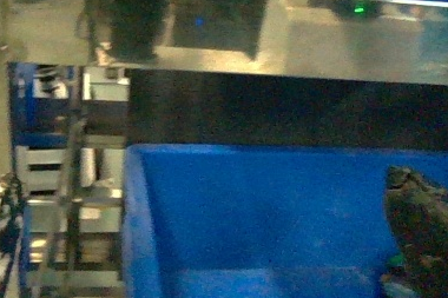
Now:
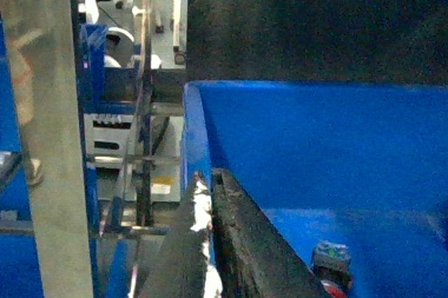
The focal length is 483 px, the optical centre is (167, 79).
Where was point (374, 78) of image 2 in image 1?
[313, 141]
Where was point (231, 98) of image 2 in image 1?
[173, 163]
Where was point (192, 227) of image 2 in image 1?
on the gripper
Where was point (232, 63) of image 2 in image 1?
[175, 125]
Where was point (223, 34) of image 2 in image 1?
[166, 97]
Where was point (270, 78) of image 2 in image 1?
[212, 141]
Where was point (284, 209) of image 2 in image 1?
[226, 270]
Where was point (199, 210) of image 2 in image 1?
on the gripper
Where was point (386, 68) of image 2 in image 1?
[325, 132]
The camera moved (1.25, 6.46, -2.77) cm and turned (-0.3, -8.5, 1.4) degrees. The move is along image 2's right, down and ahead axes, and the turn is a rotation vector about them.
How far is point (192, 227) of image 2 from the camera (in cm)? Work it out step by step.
Same point in image 1: it moves with the camera, so can't triangulate
Estimated depth ≈ 8.0 cm
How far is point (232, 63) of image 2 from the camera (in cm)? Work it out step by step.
Same point in image 1: (175, 125)
Lens distortion: small
Without the rotation = (175, 125) rotated by (0.3, 8.5, -1.4) degrees = (248, 122)
Shift in y = 122 - 63 = 59 px
Pixels from centre = 122 - 79 = 43 px
Depth = (focal length × move down - pixels from centre × move ahead) / shift = (483 × 6.46 - 43 × (-2.77)) / 59 = (3120.18 - (-119.11)) / 59 = 3239.29 / 59 = 54.9 cm
